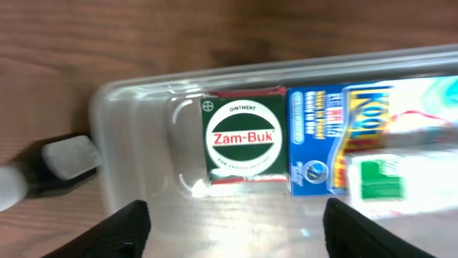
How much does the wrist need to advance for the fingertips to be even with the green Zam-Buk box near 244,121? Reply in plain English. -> Depth-wise, along the approach, the green Zam-Buk box near 244,121 lies in front of the fingers by 86 mm.
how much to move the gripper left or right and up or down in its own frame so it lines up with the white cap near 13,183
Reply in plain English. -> To center the white cap near 13,183 on the tool axis, the gripper moves 147 mm to the left and 29 mm down.
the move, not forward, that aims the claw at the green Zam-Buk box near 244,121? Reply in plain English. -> Lining up the fingers on the green Zam-Buk box near 244,121 means moving them 11 mm to the right and 2 mm up.
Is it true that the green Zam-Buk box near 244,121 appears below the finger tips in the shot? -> No.
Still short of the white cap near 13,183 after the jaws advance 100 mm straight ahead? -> no
